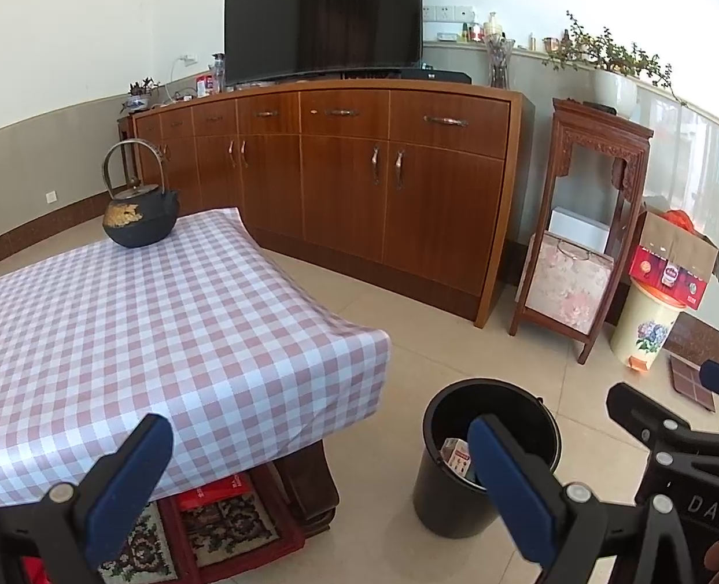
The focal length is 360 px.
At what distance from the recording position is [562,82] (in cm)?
99.2

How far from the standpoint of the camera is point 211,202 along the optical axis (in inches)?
68.09

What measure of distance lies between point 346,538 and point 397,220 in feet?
3.175

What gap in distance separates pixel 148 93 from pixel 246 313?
2.730 m

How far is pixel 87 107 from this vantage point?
6.034 ft

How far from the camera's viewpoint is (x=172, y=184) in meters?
1.883

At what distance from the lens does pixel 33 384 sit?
23.8 cm

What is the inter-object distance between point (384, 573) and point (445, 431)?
294 millimetres

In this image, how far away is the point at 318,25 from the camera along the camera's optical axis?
1.266 m

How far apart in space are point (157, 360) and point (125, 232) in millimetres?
330

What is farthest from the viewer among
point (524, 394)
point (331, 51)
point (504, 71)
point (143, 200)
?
point (331, 51)

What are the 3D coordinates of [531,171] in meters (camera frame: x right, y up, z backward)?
(0.691, 0.482, -1.233)

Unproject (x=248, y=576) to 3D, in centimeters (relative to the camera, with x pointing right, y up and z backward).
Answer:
(-18.0, -50.0, -45.1)

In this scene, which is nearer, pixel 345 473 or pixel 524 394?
pixel 524 394

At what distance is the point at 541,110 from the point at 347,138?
0.765 meters

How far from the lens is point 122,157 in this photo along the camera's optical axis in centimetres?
224.9

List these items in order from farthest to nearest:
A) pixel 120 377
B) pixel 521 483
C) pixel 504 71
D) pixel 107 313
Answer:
pixel 504 71, pixel 107 313, pixel 120 377, pixel 521 483

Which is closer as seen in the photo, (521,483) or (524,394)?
(521,483)

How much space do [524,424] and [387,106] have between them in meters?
0.975

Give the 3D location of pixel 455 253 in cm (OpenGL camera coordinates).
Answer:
(31.6, 12.7, -112.7)

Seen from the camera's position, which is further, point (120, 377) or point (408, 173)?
point (408, 173)

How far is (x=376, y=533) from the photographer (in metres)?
0.555

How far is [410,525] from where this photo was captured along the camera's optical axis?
572 millimetres
